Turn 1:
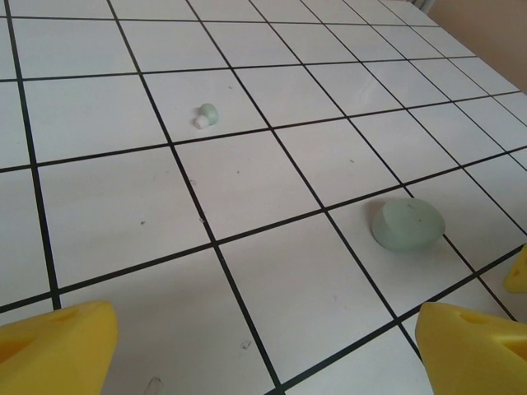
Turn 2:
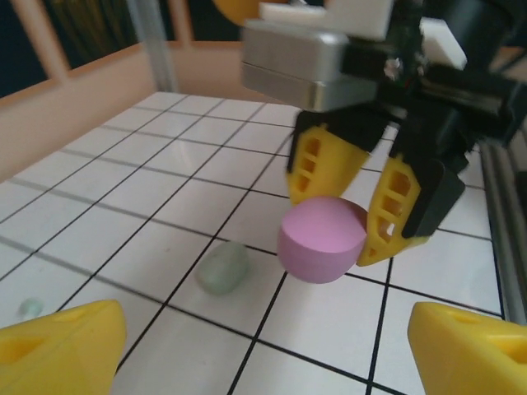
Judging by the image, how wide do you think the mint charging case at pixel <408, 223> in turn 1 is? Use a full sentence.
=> The real width of the mint charging case at pixel <408, 223> in turn 1 is roughly 2.4 inches.
